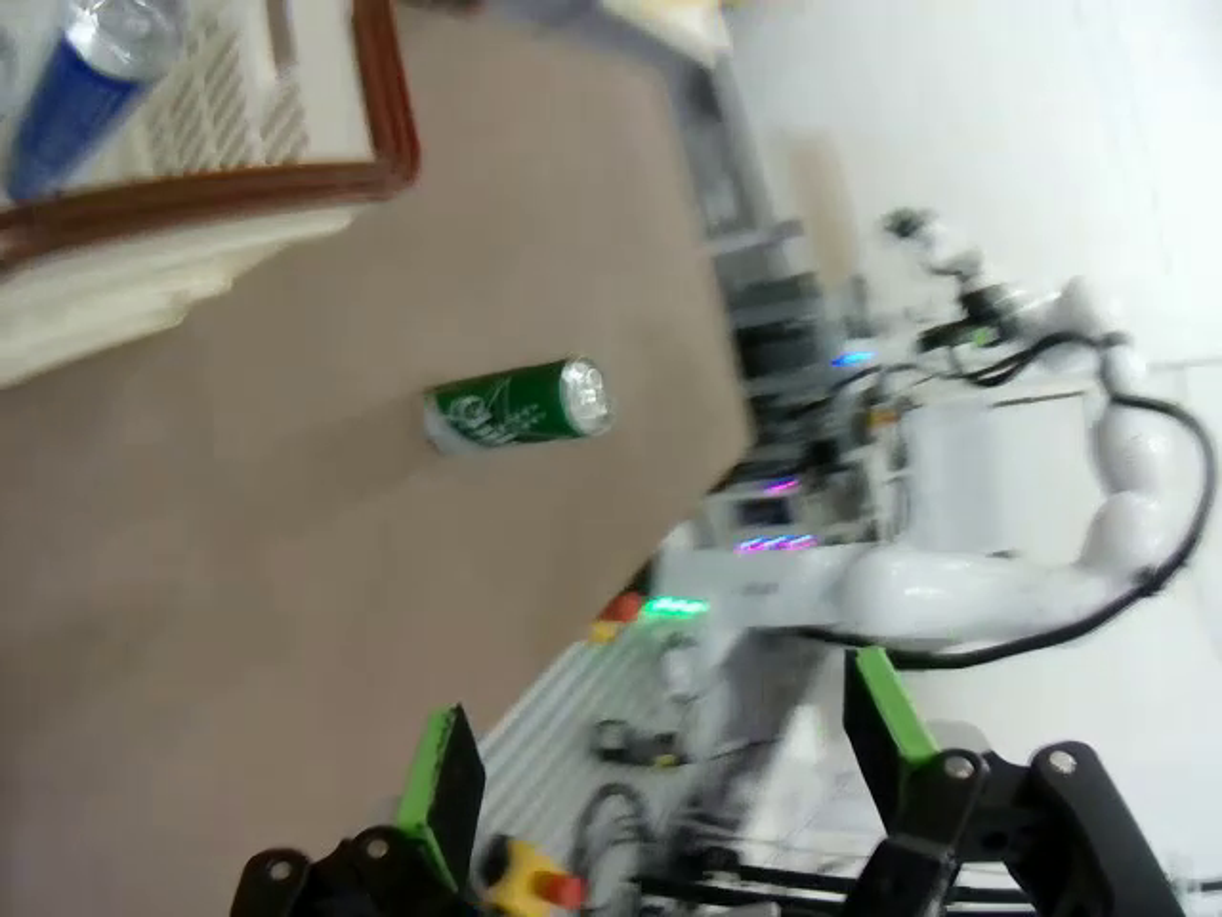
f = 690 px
Operator: If the blue can located at (x=117, y=46) and the green can located at (x=548, y=402) traded places, would the green can located at (x=548, y=402) end up to the left or right of the blue can located at (x=117, y=46)?
Robot: left
Operator: If a point cloud filter discards everything nearer than a cutoff distance, which of the blue can located at (x=117, y=46) or the green can located at (x=548, y=402) could survive while the other is cut?
Robot: the green can
Operator: First claim: the blue can located at (x=117, y=46) is nearer the camera than the green can located at (x=548, y=402). Second claim: the green can located at (x=548, y=402) is nearer the camera than the blue can located at (x=117, y=46). Which is true, the second claim or the first claim?
Robot: the first claim
Operator: A box must be placed so both the green can located at (x=548, y=402) and the blue can located at (x=117, y=46) are to its right in the image. Which one should it sit just beside, the green can located at (x=548, y=402) or the blue can located at (x=117, y=46)?
Robot: the blue can
